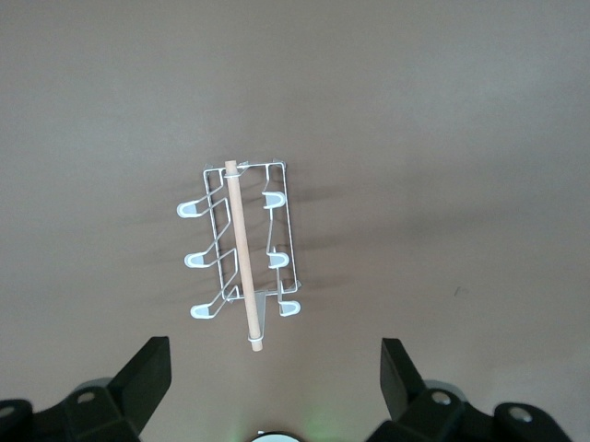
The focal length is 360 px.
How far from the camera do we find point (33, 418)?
0.10 metres

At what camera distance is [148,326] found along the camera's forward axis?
25.36 inches

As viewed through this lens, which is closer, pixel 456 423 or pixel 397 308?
pixel 456 423

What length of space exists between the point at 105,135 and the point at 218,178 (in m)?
0.19

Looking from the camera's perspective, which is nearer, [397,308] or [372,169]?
[372,169]

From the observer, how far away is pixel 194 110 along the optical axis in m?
0.57

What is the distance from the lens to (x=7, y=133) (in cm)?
56.3

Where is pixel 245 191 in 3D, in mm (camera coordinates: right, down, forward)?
(-88, -57, 601)

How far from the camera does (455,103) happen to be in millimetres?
591

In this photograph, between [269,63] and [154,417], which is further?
[154,417]

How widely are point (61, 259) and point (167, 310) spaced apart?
199 mm

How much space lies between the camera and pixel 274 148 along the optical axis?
0.59 metres

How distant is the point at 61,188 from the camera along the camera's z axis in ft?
1.92

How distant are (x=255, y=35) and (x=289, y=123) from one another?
0.471 feet

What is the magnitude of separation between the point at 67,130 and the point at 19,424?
23.39 inches

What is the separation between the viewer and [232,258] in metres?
0.63

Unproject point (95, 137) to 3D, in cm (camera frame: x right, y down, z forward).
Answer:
(-32.6, -14.1, 57.2)

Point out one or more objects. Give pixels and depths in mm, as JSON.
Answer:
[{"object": "rack", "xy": [241, 254], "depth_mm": 441}]
